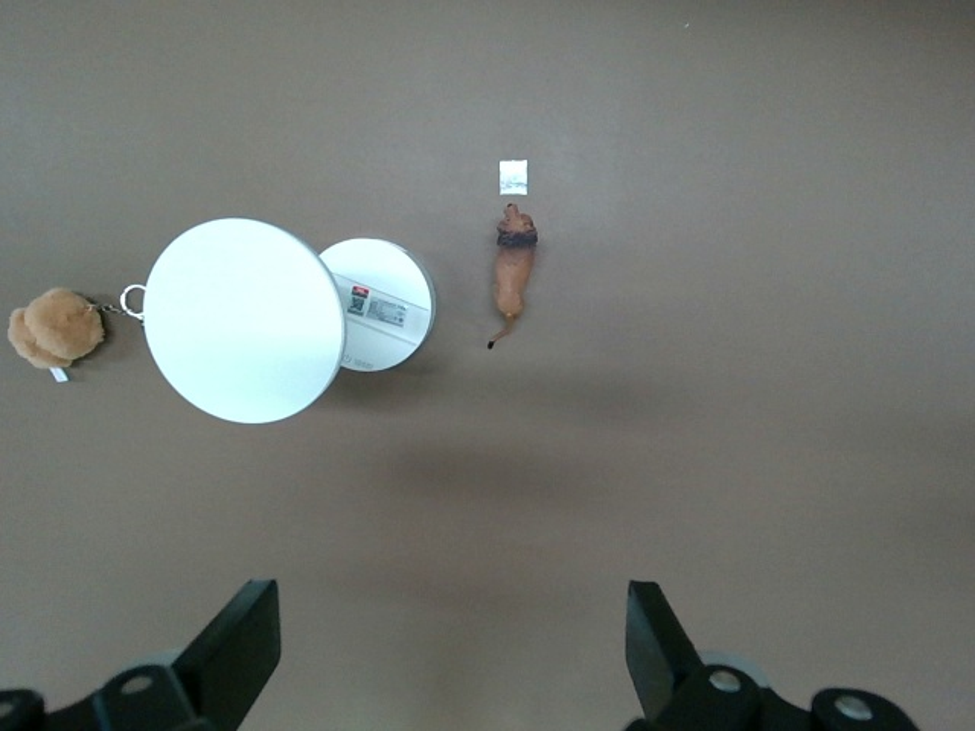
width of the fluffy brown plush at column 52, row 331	0.074 m
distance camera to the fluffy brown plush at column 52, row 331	0.515 m
